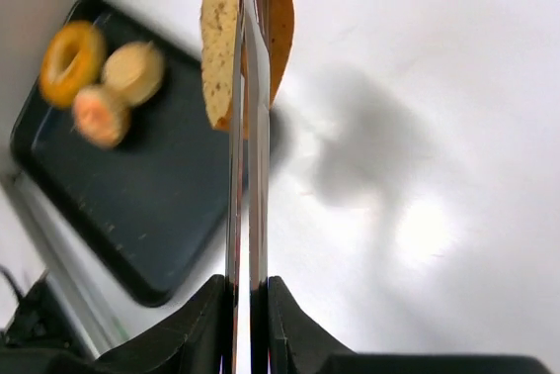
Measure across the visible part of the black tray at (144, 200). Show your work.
Physical size ≈ 22.9 cm
Opposite edges: (75, 227), (185, 53)
Size in the image = √((185 - 75)² + (227 - 53)²) = 206 px
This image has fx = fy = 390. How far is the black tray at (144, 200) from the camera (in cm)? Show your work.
Depth = focal length · physical size / size in the image = 390 · 22.9 / 206 = 43.4 cm
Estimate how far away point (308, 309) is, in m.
0.34
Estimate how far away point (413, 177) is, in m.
0.31
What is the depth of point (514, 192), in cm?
27.6
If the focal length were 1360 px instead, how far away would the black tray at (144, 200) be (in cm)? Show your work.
Depth = focal length · physical size / size in the image = 1360 · 22.9 / 206 = 151.2 cm
